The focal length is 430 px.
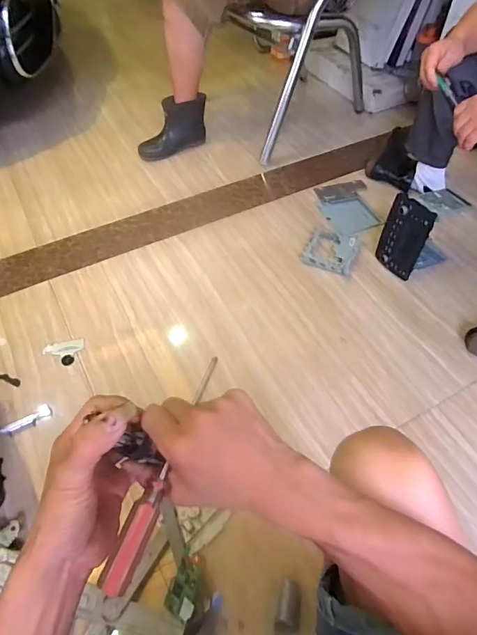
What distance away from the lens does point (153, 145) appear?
1535mm

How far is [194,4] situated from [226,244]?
0.683 metres

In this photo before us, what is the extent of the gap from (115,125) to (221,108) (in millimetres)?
448

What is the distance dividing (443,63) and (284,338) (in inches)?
26.36

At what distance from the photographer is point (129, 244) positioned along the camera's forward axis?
1.262 metres

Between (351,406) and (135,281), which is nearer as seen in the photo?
(351,406)

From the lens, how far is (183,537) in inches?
30.53

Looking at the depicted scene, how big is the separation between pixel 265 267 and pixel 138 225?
1.375 ft

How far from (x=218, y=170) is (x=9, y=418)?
102.5 cm

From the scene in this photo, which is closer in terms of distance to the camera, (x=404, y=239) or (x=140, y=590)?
(x=140, y=590)

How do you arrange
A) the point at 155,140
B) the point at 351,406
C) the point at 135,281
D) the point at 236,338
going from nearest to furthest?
the point at 351,406 → the point at 236,338 → the point at 135,281 → the point at 155,140

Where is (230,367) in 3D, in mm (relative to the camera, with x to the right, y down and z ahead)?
(-19, 118, 1015)

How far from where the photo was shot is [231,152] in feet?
5.195

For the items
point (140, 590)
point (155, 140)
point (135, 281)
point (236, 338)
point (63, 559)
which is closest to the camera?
point (63, 559)

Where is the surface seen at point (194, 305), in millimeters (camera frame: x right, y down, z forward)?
(-114, -32, 1133)

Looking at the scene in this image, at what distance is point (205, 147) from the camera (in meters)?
1.578

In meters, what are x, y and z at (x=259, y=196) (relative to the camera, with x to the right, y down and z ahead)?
(0.071, -0.404, 1.443)

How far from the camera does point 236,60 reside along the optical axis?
6.545ft

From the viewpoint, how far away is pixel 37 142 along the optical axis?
164.5 cm

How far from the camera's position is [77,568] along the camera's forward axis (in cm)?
32.1

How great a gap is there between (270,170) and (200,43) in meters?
0.450

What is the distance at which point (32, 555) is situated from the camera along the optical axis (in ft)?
1.006

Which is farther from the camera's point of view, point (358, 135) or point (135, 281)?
point (358, 135)
